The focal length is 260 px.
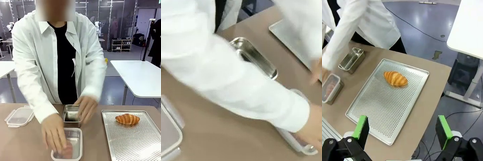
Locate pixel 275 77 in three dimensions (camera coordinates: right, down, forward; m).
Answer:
(0.107, -0.011, 0.797)

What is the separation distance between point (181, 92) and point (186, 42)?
0.316 meters

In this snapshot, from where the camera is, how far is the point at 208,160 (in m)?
0.667

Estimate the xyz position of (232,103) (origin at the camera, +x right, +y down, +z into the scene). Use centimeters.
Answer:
(-1.8, 4.8, 53.3)

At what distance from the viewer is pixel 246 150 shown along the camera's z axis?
70.2 centimetres

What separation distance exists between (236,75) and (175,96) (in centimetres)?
30.4

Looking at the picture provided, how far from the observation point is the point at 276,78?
33.30 inches

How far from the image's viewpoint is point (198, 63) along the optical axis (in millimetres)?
491

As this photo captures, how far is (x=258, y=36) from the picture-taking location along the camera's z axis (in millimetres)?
928

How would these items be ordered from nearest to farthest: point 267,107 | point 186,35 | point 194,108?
point 186,35 < point 267,107 < point 194,108

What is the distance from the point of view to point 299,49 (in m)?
0.934

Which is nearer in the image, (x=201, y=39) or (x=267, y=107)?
(x=201, y=39)

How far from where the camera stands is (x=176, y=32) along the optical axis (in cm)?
45.3

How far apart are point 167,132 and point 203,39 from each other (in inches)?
12.86

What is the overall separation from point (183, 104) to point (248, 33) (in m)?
0.366

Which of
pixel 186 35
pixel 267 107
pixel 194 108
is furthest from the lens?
pixel 194 108

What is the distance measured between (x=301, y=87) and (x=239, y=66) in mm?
391

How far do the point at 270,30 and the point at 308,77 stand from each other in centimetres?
22.6

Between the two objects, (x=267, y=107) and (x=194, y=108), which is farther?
(x=194, y=108)

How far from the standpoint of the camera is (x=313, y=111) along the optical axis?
60.4cm

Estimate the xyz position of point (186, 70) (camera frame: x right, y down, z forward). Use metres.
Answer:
(-0.108, -0.020, 0.499)

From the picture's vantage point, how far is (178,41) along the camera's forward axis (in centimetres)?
46.5
